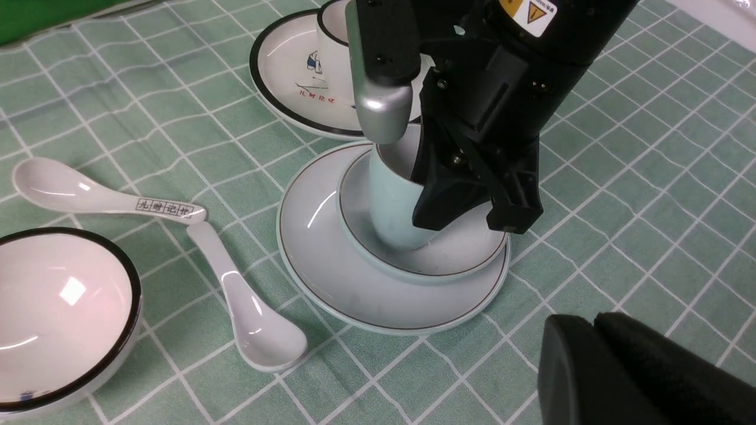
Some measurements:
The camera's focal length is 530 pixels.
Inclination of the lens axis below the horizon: 52 degrees
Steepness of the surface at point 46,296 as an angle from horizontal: 26 degrees
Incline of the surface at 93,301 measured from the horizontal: 39 degrees
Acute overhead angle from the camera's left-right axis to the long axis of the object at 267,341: 50 degrees
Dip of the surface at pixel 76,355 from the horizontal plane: 17 degrees
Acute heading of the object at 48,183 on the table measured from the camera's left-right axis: 0 degrees
